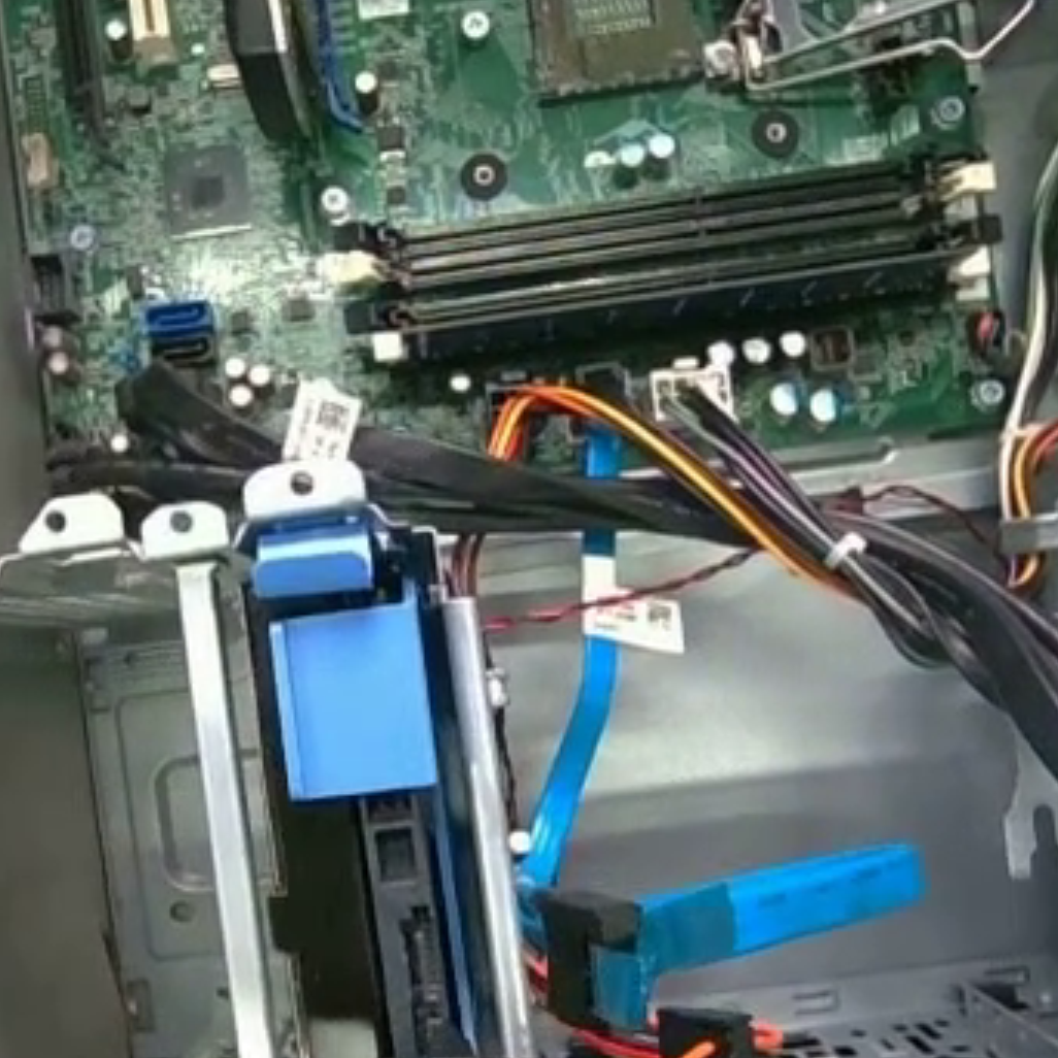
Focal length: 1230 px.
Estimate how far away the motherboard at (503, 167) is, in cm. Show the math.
Real size: about 24.0 cm
Endpoints: (19, 174), (978, 162)
Apparent size = sqrt((978 - 19)^2 + (174 - 162)^2) = 959 px
Depth = focal length * real size / apparent size = 1230 * 24.0 / 959 = 30.8 cm
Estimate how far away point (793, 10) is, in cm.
30.5
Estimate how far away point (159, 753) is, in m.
0.332
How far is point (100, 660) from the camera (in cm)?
33.2
